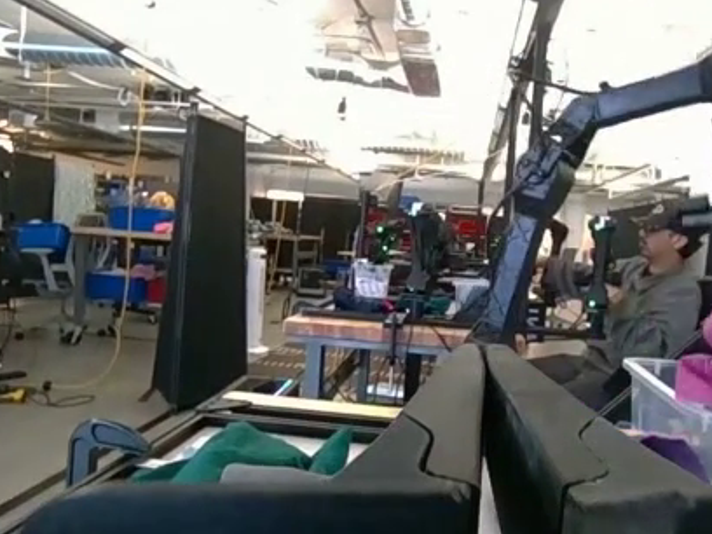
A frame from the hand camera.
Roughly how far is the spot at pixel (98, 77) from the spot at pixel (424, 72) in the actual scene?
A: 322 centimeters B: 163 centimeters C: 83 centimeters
A

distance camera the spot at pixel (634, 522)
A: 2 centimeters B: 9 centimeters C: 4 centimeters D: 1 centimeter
C

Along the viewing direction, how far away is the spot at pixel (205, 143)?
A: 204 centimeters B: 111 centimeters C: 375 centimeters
C

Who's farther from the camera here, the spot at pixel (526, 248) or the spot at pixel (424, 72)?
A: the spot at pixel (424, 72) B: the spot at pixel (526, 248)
A

